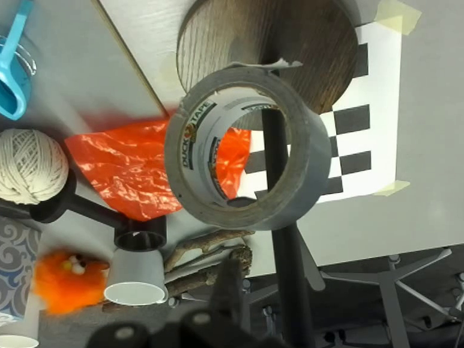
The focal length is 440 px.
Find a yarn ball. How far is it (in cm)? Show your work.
Pixel: (22, 166)
Endpoints: (24, 129), (24, 204)
Apparent size = 204 − 129 = 75 px
Physical size ≈ 7.7 cm
Distance from the camera = focal length × physical size / apparent size = 440 × 7.7 / 75 = 45.2 cm
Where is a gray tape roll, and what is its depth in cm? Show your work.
Pixel: (238, 91)
Endpoints: (165, 145), (330, 151)
Apparent size = √((330 − 165)² + (151 − 145)²) = 165 px
Physical size ≈ 10.8 cm
Distance from the camera = focal length × physical size / apparent size = 440 × 10.8 / 165 = 28.8 cm
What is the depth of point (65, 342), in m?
3.444
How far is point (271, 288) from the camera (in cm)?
254.2
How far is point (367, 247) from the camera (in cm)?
77.0
